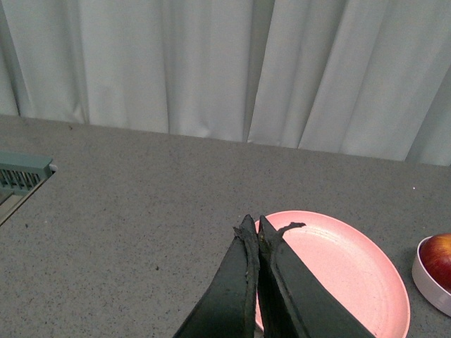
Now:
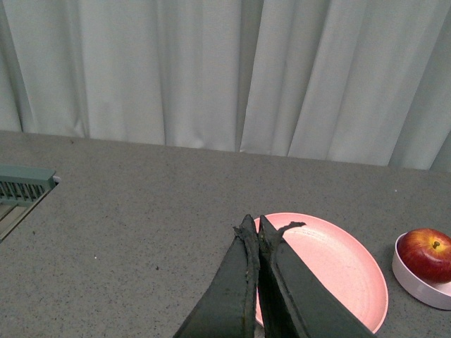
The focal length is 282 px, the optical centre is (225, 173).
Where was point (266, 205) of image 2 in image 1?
[275, 201]
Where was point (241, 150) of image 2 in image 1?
[249, 140]
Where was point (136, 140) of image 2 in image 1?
[138, 127]
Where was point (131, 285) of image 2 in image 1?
[128, 286]
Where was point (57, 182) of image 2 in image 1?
[54, 171]
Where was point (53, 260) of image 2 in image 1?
[46, 256]
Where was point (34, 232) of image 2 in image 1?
[26, 225]
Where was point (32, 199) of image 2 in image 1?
[28, 188]
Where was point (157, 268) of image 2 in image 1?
[157, 268]
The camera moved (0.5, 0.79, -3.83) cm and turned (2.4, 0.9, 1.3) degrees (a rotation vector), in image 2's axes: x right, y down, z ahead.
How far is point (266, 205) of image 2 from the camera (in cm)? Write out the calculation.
In image 1: (275, 201)
Lens distortion: small
Without the rotation = (275, 201) rotated by (-2.4, -0.9, -1.3) degrees = (271, 212)
Parallax in y = 212 - 205 = 7 px, too small to triangulate
Depth by eye: about 56.2 cm
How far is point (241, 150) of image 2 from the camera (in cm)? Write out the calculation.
In image 1: (249, 140)
Lens distortion: small
Without the rotation = (249, 140) rotated by (-2.4, -0.9, -1.3) degrees = (244, 151)
Parallax in x = 244 - 241 = 3 px, too small to triangulate
Depth by eye: about 73.4 cm
